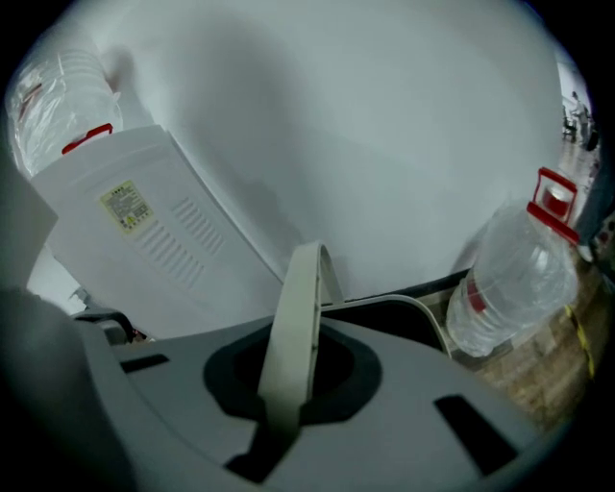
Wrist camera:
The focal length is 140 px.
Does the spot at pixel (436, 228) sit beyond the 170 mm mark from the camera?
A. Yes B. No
A
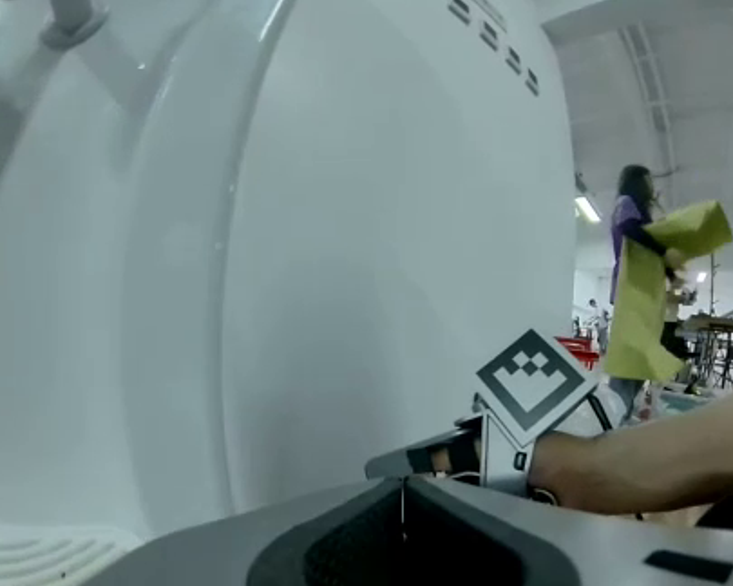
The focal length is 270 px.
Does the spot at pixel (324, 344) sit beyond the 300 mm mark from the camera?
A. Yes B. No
A
